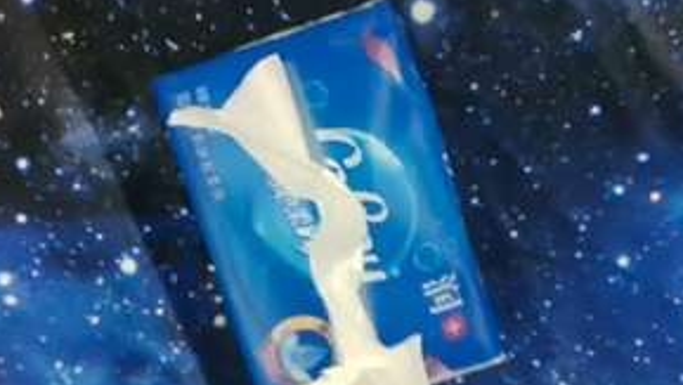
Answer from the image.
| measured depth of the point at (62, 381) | 44.4cm. |
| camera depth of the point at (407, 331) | 38.9cm. |
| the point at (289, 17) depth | 43.6cm. |
